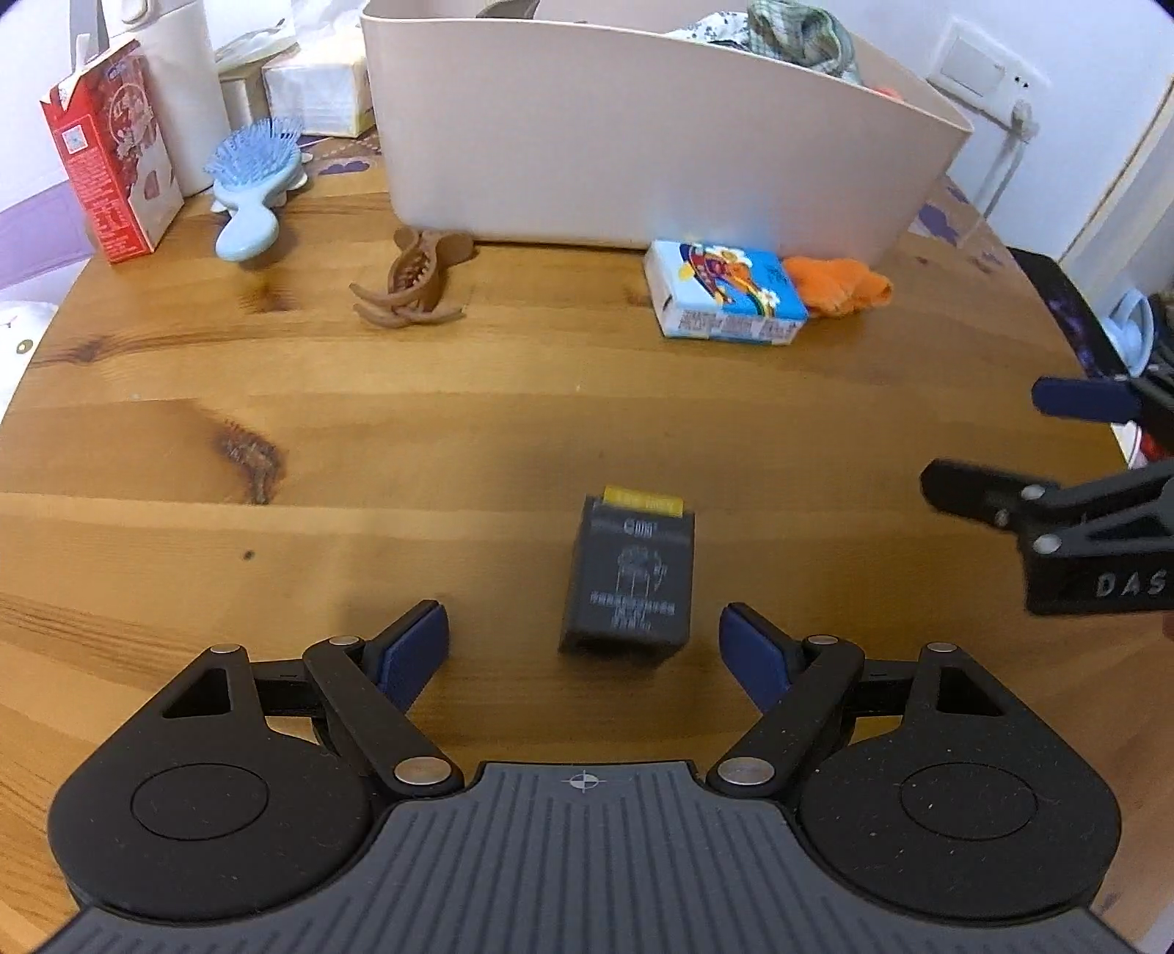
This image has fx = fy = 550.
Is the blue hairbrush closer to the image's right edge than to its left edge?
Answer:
No
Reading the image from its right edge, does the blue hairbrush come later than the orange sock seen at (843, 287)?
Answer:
Yes
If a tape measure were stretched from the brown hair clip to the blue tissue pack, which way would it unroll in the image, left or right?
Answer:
Right
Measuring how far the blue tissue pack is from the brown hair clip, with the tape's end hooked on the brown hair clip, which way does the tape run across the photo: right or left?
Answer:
Right
